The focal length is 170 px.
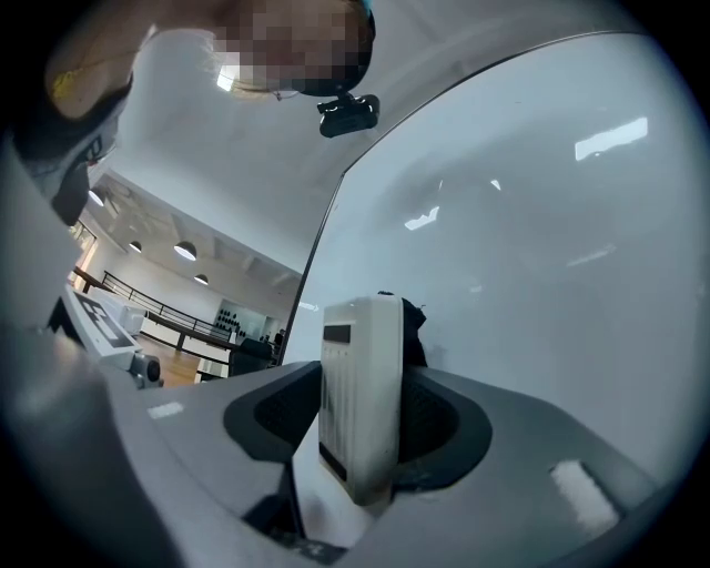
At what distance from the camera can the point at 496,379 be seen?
0.081 m

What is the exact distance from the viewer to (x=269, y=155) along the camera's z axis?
1996 mm

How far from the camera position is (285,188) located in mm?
2426

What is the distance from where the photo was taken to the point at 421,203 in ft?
0.643

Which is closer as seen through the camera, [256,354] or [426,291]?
[426,291]

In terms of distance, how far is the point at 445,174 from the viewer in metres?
0.181

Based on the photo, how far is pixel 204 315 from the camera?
4924 millimetres

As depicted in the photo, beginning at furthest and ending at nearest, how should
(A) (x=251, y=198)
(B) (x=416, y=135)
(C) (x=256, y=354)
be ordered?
(A) (x=251, y=198) > (C) (x=256, y=354) > (B) (x=416, y=135)

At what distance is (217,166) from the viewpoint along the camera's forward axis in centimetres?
171.2

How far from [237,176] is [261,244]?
1.125 meters

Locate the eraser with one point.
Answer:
(361, 384)

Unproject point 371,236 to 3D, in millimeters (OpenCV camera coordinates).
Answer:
(25, -70, 248)

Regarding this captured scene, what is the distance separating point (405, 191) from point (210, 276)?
22.946 ft

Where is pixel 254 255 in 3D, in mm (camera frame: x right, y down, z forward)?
(-1454, -396, 2199)

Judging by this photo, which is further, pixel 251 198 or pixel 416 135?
pixel 251 198

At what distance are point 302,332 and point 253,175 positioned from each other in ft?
9.408

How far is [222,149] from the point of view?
5.413 feet

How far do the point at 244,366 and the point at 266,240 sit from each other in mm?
1709
